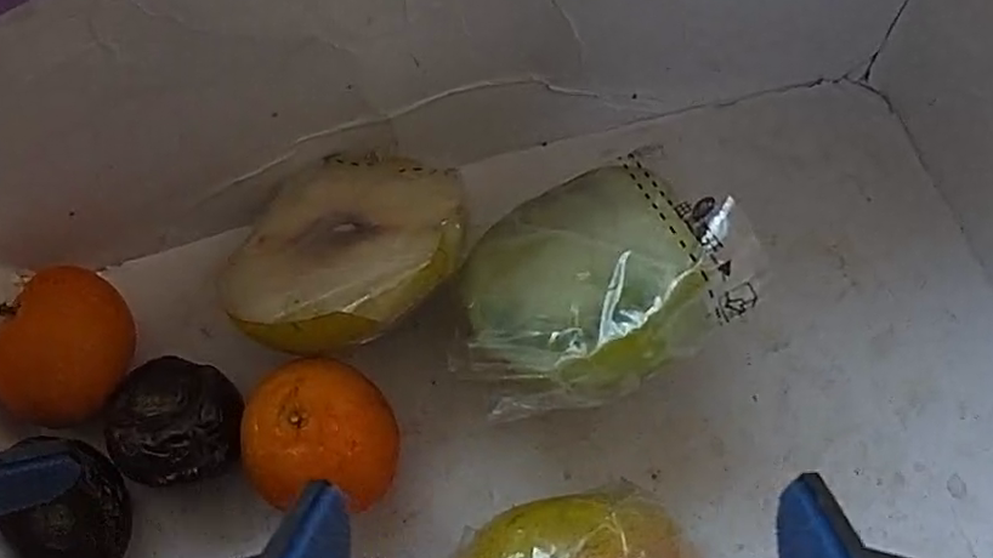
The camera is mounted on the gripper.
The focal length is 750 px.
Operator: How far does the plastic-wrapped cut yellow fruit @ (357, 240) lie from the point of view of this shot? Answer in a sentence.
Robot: Its depth is about 171 millimeters.
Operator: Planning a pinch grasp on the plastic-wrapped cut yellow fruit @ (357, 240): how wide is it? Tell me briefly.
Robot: Probably around 60 millimeters.
